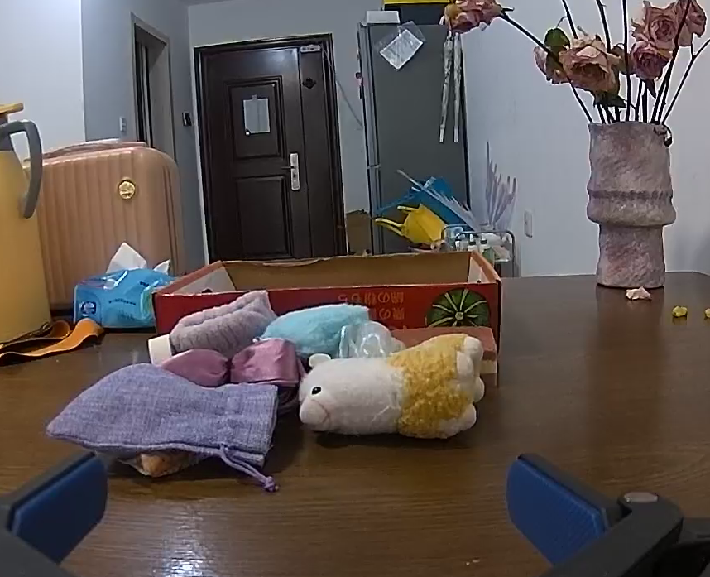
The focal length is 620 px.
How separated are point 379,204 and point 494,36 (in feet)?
4.206

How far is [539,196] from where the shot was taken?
204.6 cm

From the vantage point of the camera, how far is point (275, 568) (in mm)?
258

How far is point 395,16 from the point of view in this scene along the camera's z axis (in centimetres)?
325.2

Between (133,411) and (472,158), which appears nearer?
(133,411)

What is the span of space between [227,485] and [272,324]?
17.5 cm

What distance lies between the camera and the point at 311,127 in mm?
5042

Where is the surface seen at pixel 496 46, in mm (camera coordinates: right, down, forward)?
(612, -1025, 2431)

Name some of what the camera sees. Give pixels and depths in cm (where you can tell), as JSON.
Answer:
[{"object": "pink satin bow", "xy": [238, 366], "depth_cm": 44.1}, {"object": "rolled mauve towel", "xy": [220, 319], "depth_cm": 51.0}, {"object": "purple drawstring pouch", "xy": [170, 415], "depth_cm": 36.2}, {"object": "red cardboard box", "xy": [332, 290]}]

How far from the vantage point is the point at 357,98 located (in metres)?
4.976

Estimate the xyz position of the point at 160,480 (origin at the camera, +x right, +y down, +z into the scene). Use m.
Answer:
(-0.116, 0.116, 0.347)

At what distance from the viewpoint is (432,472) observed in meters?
0.349

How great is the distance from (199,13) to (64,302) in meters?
4.748

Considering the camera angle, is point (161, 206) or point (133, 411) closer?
point (133, 411)

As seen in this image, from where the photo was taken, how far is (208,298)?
22.15 inches

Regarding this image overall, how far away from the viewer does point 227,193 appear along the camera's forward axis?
5122mm

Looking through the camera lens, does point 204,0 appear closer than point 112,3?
No

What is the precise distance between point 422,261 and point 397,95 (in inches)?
108.51
